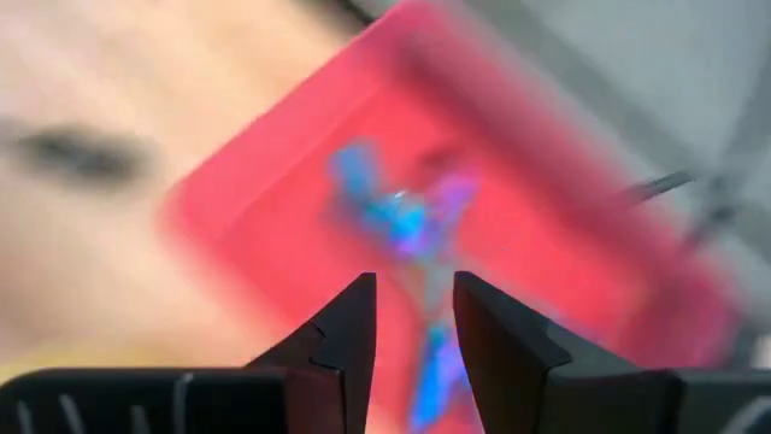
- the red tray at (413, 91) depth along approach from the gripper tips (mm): 192
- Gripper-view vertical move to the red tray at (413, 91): up
